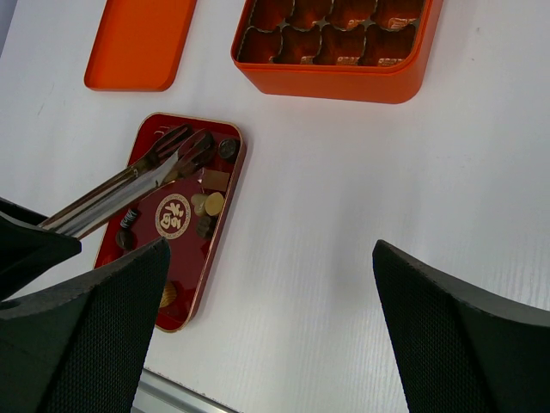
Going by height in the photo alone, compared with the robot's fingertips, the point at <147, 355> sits lower.
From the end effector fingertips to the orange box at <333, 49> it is 26.1 centimetres.
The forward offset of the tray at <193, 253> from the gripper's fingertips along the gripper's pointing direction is 12.2 centimetres.
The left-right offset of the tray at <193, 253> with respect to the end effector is 9.2 centimetres left.
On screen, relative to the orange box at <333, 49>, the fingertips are lower.
